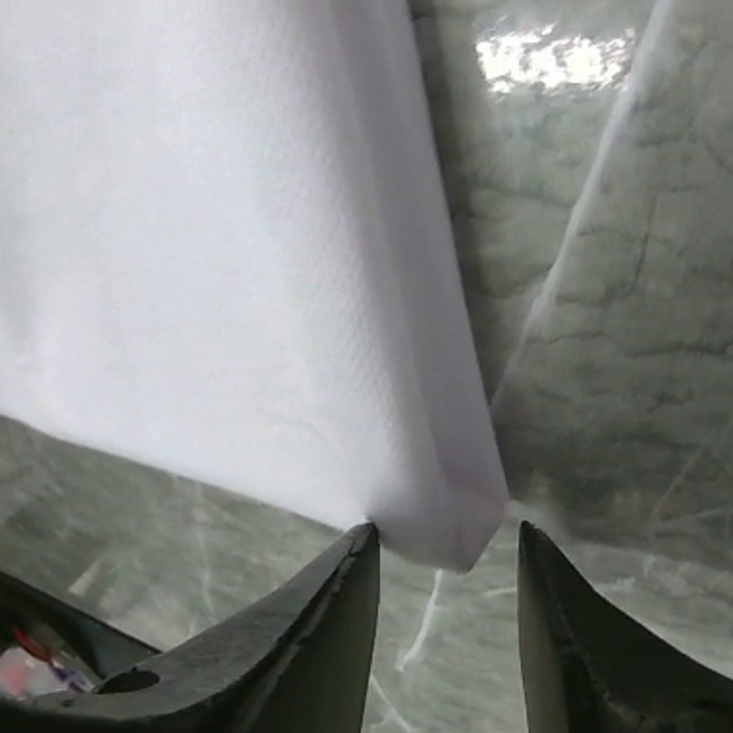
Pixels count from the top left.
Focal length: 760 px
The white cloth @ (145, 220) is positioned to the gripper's left.
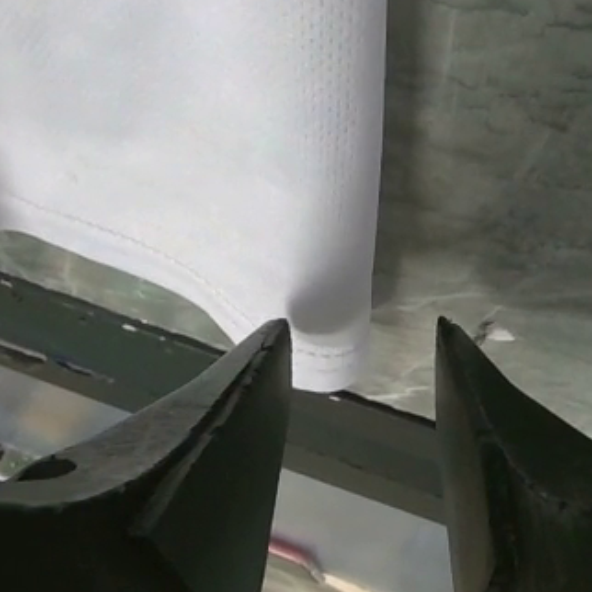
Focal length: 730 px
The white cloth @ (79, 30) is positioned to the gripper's left.
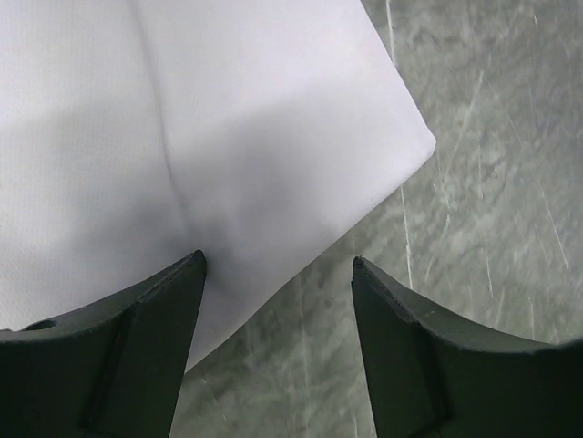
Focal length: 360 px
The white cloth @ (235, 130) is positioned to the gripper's left.
